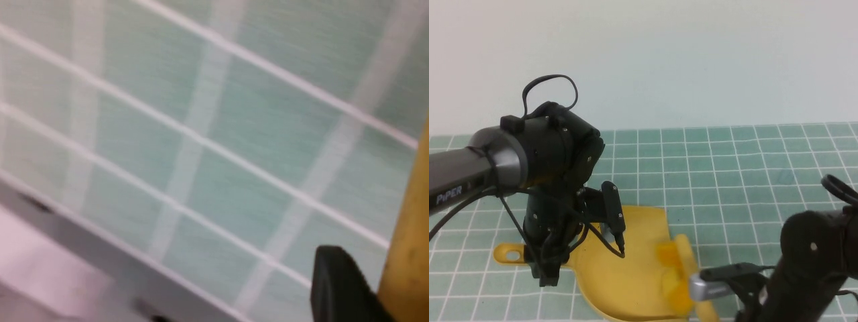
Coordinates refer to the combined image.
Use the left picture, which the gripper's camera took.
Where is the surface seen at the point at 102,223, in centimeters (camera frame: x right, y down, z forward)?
(-5.6, 2.6, 20.8)

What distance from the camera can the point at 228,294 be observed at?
0.199 m

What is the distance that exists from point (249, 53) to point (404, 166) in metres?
0.064

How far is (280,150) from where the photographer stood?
14.9 cm

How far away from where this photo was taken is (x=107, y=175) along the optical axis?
190mm

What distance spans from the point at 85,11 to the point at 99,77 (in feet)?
0.082

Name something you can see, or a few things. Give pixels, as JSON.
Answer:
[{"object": "brush handle", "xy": [409, 227]}]

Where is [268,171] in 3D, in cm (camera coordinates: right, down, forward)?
(2.2, 0.0, 15.5)

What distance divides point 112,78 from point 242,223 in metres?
0.080

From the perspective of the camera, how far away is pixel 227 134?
6.04 inches

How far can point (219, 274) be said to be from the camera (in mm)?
195

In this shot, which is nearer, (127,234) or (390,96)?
(390,96)

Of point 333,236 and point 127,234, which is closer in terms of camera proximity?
point 333,236

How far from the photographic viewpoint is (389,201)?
0.143m

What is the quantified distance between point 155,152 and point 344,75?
0.082 meters

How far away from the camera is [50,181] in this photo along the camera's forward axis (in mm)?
207

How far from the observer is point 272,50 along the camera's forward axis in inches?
5.11

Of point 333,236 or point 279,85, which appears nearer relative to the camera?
point 279,85
